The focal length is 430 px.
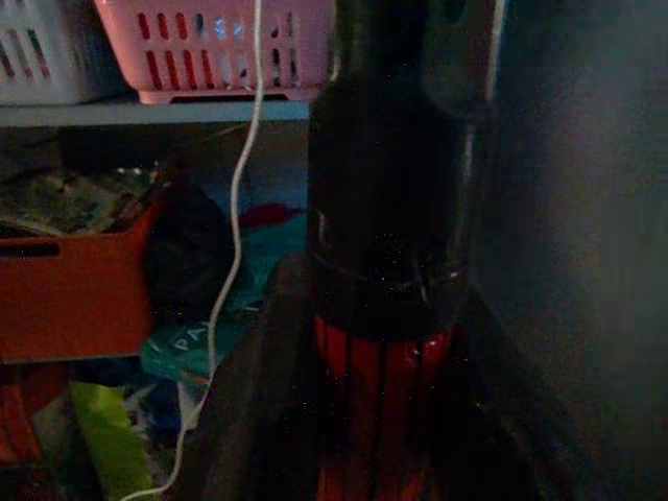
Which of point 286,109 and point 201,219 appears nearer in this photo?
point 286,109

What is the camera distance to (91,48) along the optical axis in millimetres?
515

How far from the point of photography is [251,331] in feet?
0.211

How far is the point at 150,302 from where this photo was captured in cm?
60.4

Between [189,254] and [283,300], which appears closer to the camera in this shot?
[283,300]

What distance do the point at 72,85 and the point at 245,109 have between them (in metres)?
0.200

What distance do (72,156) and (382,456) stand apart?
916 millimetres

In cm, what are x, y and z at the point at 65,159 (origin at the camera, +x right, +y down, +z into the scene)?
(-51.5, -17.5, 80.1)

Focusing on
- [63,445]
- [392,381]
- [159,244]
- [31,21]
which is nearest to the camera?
[392,381]

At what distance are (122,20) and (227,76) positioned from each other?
0.383ft

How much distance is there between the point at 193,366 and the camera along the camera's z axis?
23.07 inches

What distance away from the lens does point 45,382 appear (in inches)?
26.18

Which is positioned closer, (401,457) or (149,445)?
(401,457)

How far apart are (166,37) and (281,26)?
0.418 ft

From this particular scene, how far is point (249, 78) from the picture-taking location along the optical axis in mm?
488

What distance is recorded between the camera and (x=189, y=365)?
587 mm

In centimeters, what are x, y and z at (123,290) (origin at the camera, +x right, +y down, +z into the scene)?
(-28.5, 5.3, 56.6)

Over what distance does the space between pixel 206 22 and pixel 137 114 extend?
0.436ft

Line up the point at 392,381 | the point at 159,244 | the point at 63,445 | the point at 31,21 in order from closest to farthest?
the point at 392,381 → the point at 31,21 → the point at 159,244 → the point at 63,445

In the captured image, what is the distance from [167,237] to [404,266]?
0.588 metres

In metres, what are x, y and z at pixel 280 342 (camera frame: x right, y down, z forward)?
(-0.008, 0.013, 0.061)

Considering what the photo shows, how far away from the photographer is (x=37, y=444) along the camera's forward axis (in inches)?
26.43

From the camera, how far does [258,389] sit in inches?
2.17
